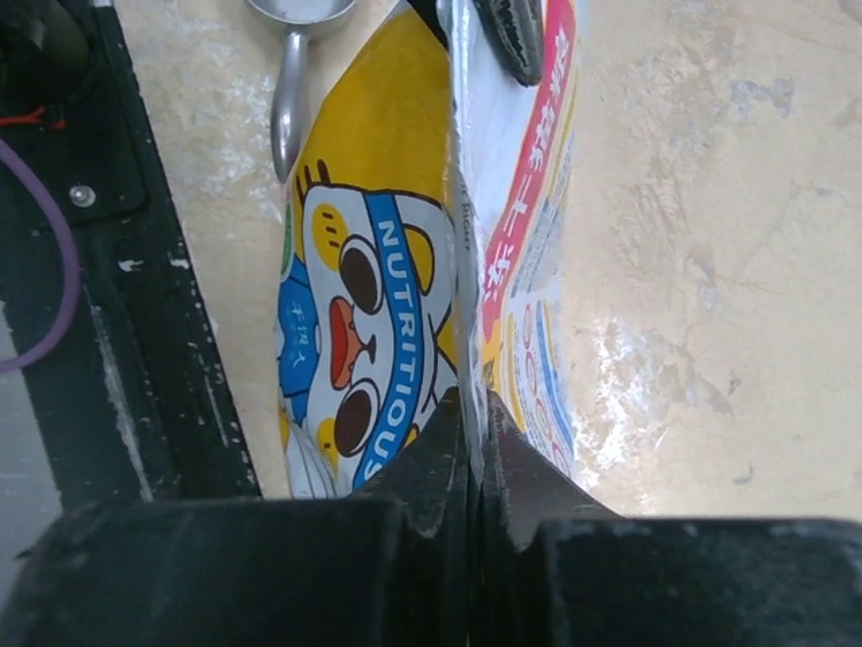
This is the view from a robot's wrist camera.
> How far do the arm's fingertips sit from the metal scoop at (301, 26)?
0.316 m
